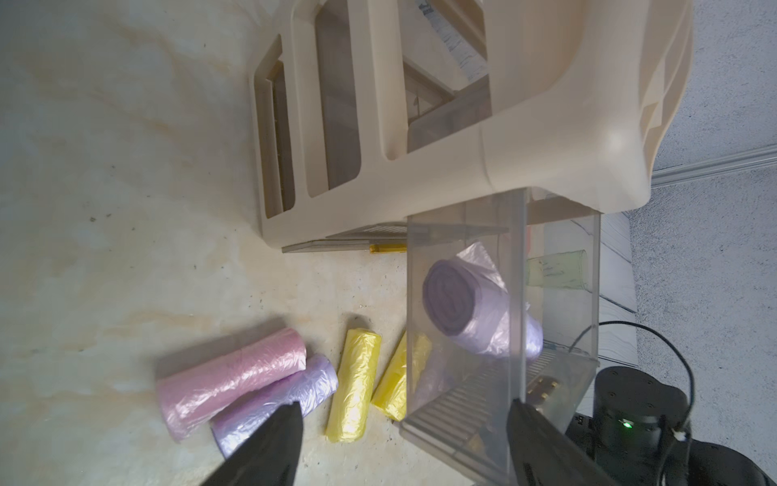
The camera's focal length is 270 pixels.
### If the image is split into two equal columns numbered 0 and 1 from the right, which holds the pink roll @ column 195, row 392, column 0 or column 1?
column 1

### If I nudge the purple roll @ column 308, row 387 horizontally to decrease its separation from the gripper, does it move left or right?
right

